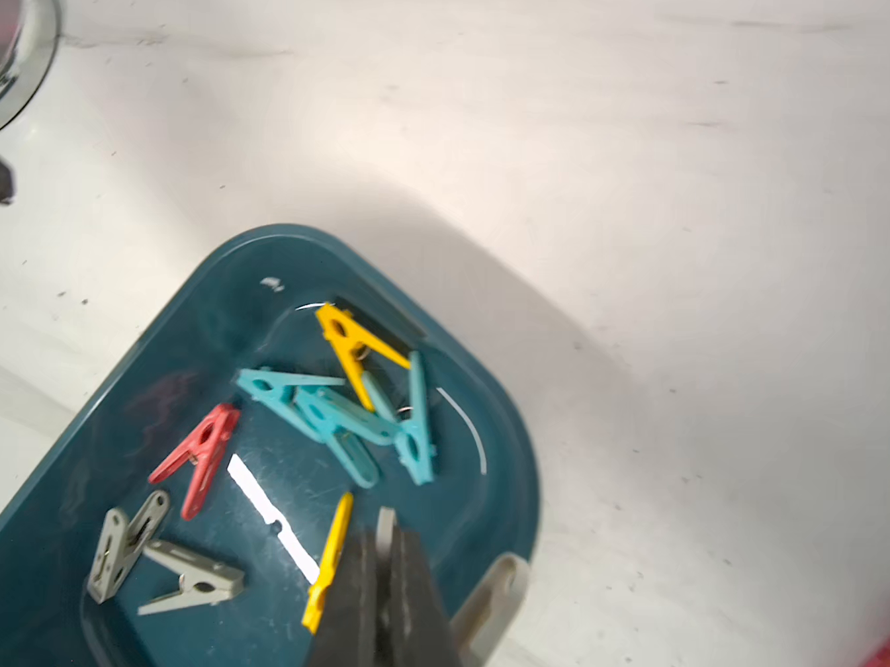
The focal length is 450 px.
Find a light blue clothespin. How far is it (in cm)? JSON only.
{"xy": [331, 435], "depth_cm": 21.4}
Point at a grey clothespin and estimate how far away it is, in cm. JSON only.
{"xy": [212, 581], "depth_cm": 21.3}
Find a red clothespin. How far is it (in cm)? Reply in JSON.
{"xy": [203, 446], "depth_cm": 22.8}
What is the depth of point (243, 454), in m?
0.233
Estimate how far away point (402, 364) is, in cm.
21.7
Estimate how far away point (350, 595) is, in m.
0.073
